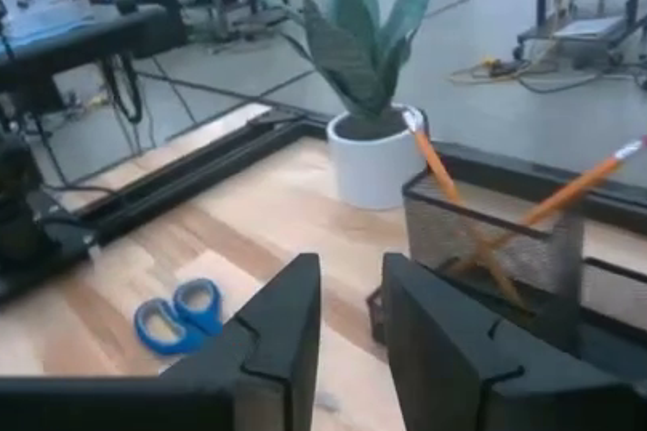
Question: How far left/right, up/down and in/out from the fingertips is the scissors @ (194,322)?
a: right: 96 mm, up: 194 mm and forward: 251 mm
b: right: 96 mm, down: 194 mm and forward: 251 mm
c: left: 96 mm, up: 194 mm and forward: 251 mm
d: left: 96 mm, down: 194 mm and forward: 251 mm
Answer: d

